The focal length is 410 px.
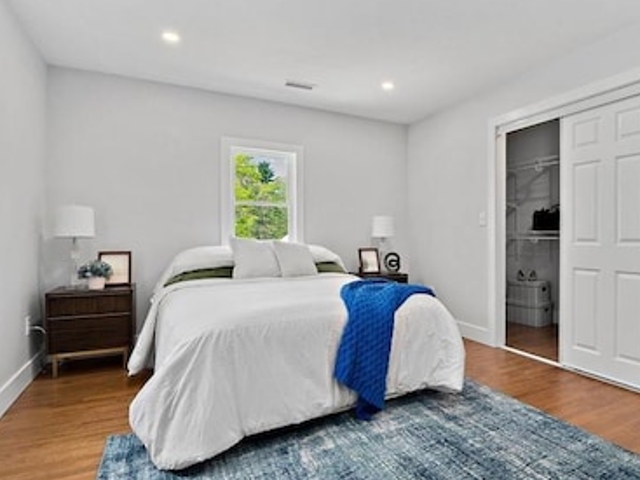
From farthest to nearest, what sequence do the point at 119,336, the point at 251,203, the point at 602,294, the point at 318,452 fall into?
the point at 251,203 > the point at 119,336 > the point at 602,294 > the point at 318,452

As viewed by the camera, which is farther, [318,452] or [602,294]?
[602,294]

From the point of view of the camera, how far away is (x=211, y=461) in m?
2.08

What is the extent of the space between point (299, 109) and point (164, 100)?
52.7 inches

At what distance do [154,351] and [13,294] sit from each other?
985 millimetres

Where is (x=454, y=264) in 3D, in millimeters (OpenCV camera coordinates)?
(1516, 269, 4385)

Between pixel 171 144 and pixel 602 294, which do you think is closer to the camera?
pixel 602 294

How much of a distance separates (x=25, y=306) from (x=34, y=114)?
145cm

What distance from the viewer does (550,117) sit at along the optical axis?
10.4ft

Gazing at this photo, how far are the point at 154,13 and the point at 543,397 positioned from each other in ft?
11.9

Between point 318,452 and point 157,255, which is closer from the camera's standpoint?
point 318,452

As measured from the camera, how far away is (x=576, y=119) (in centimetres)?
297

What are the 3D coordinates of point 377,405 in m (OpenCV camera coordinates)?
(0.36, 0.97, 2.40)

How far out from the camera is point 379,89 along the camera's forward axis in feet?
13.3

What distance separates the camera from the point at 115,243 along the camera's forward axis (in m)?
4.10

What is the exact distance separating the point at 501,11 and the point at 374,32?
0.89 m

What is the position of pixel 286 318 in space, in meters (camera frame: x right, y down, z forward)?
(-0.15, 0.43, 2.33)

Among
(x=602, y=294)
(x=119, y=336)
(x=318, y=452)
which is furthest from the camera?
(x=119, y=336)

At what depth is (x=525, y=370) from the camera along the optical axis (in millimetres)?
3097

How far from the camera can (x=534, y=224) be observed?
14.9 feet

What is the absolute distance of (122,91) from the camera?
13.5 feet

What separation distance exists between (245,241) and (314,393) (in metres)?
1.87

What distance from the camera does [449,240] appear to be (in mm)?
4466
